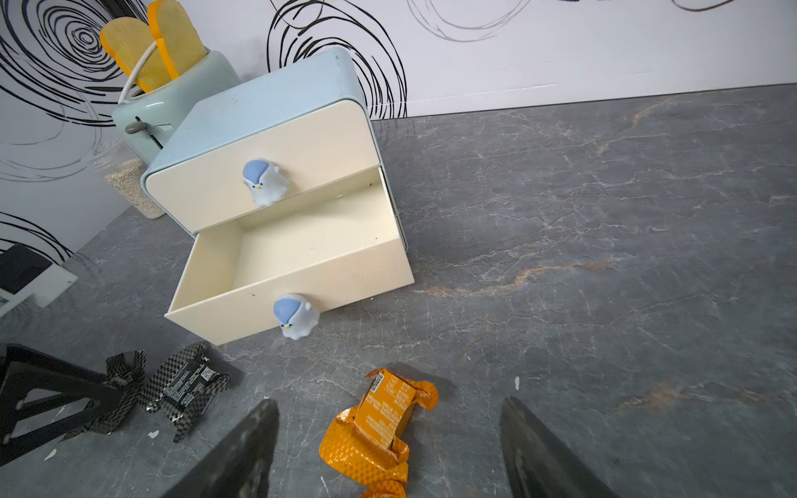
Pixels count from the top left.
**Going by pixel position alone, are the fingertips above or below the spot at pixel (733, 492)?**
above

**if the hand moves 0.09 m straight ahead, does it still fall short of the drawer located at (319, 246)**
yes

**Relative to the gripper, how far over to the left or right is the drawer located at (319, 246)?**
0.068 m to the left

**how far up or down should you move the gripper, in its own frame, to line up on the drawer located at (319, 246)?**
0.028 m down

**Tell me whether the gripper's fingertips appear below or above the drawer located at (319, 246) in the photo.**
below

